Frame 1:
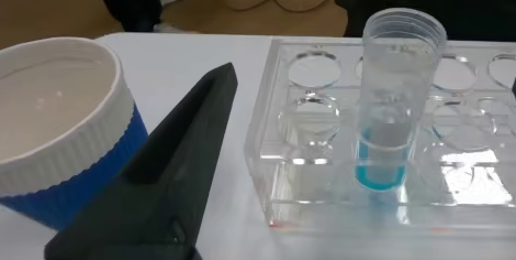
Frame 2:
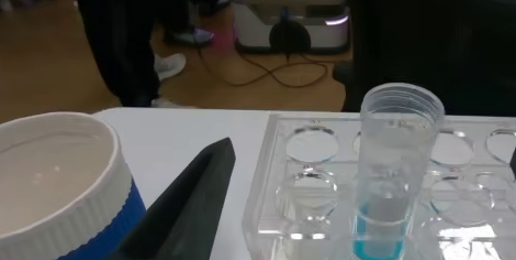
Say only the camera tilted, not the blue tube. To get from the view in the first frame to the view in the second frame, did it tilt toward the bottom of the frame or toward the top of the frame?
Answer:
Toward the top of the frame.
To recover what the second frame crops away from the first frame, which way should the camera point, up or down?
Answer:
Down.
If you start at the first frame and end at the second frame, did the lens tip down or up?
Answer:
Up.
